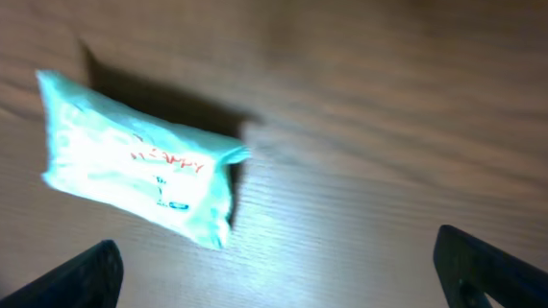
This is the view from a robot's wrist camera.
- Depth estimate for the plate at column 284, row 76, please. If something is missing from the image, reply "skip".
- skip
